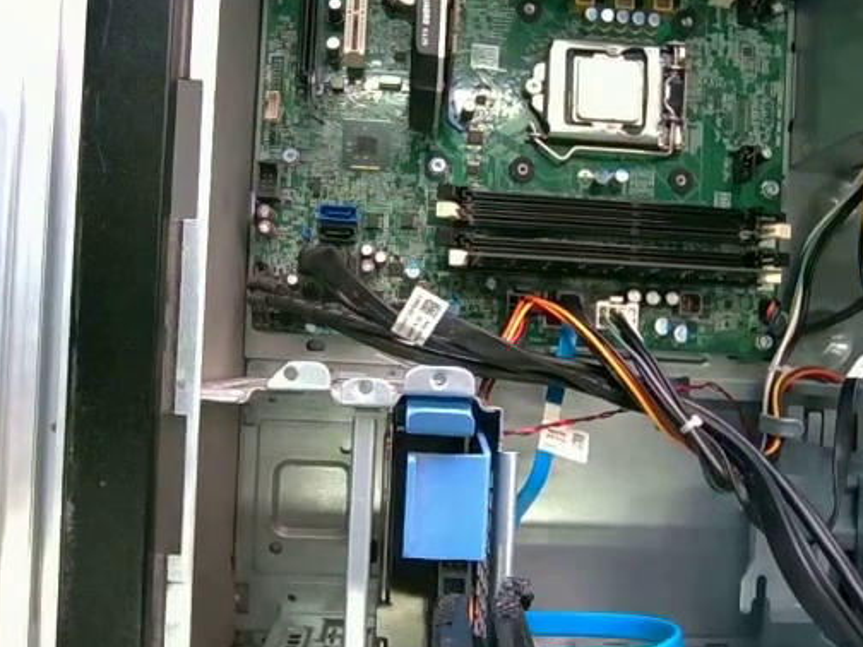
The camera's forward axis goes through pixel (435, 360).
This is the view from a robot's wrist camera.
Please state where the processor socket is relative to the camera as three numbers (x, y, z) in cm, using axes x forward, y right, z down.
(30.7, 7.4, -12.1)
